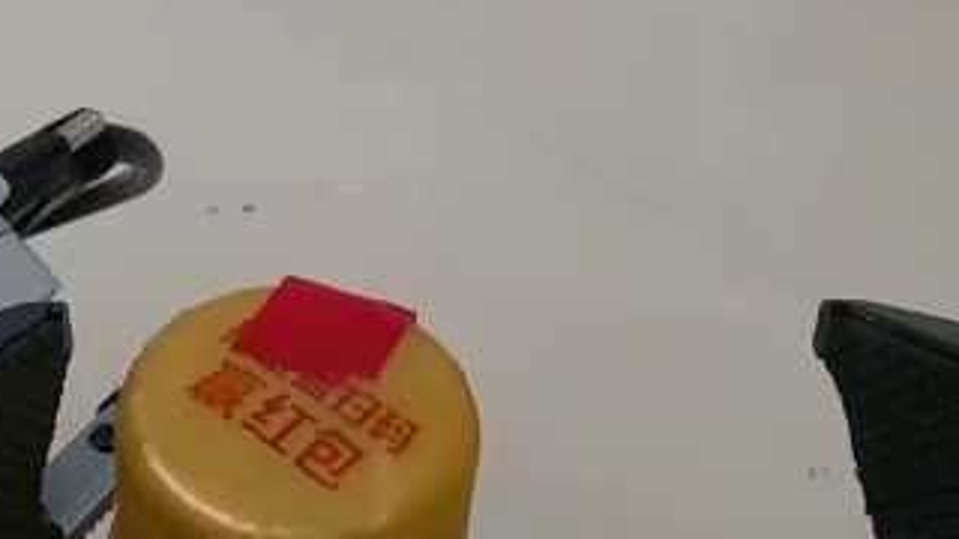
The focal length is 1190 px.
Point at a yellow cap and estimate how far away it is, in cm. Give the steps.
Position in the image: (295, 510)
Edge pixels: (122, 480), (467, 527)
Size in the image = √((467 − 122)² + (527 − 480)²) = 348 px
True size ≈ 2.6 cm
Depth = focal length × true size / size in the image = 1190 × 2.6 / 348 = 8.9 cm
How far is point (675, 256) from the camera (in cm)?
36.4
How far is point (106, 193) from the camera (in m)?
0.190
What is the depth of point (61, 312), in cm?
9.2
